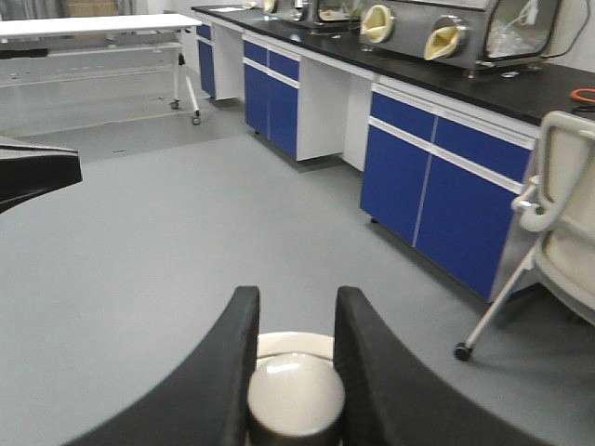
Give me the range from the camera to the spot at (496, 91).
approx. 1.55 m
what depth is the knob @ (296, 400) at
approx. 0.09 m
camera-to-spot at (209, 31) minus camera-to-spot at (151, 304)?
approx. 1.81 m
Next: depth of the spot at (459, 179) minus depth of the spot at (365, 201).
approx. -0.54 m
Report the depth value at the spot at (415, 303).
approx. 1.73 m
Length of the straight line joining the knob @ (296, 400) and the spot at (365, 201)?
approx. 2.09 m
